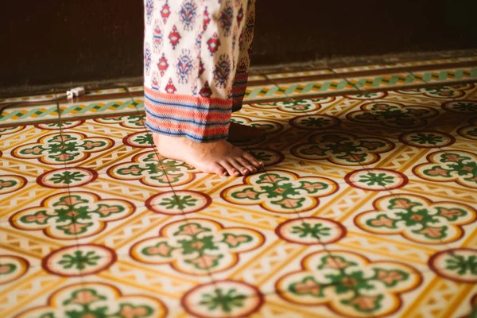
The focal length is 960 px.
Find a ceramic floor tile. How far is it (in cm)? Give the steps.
Position in the image: (98, 106)
Endpoints: (60, 110), (141, 102)
Apparent span = sqrt((141 - 60)**2 + (110 - 102)**2) = 81 px
Real span ~ 19.0 cm
Distance from the camera = focal length * real span / apparent span = 960 * 19.0 / 81 = 225.2 cm
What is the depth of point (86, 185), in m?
1.791
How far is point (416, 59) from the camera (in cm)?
267.9
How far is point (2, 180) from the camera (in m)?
1.819
